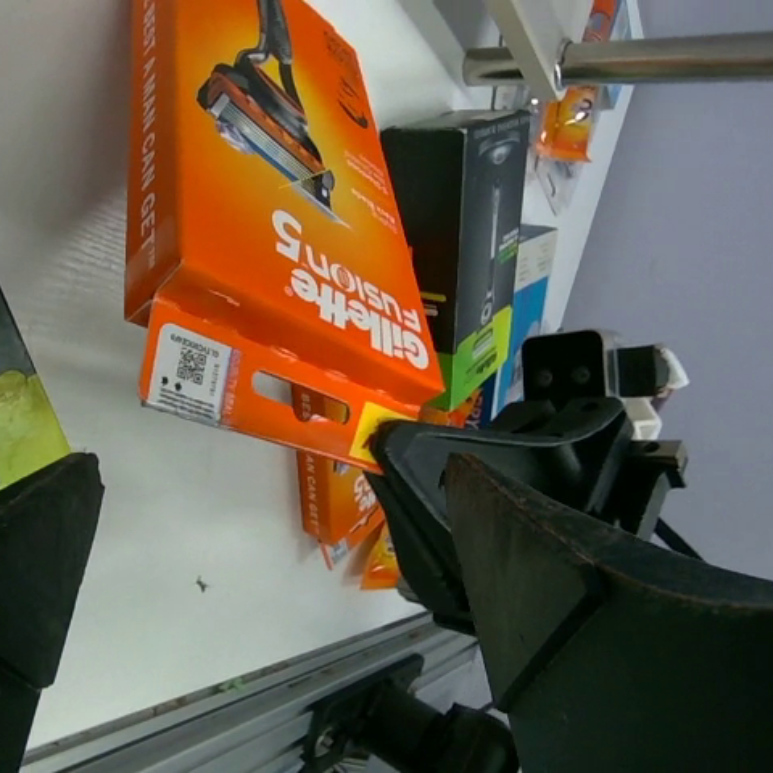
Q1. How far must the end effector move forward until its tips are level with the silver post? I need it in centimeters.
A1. Approximately 27.0 centimetres

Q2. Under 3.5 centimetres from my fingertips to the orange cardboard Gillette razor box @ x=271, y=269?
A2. Nope

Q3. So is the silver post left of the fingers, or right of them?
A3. Right

